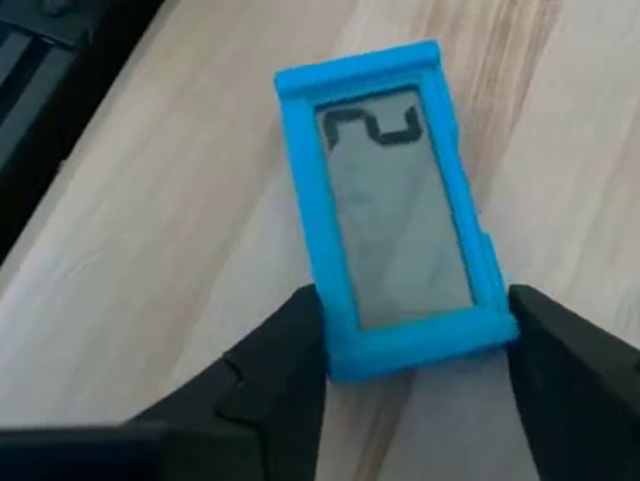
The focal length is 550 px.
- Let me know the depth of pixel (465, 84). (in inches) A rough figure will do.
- 5 inches
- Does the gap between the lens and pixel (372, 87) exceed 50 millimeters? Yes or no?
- yes
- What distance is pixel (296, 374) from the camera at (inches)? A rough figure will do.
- 3 inches
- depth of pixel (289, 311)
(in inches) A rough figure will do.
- 4 inches
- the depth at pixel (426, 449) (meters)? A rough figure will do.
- 0.10 meters
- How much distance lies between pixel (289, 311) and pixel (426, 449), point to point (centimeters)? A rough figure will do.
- 4 centimeters
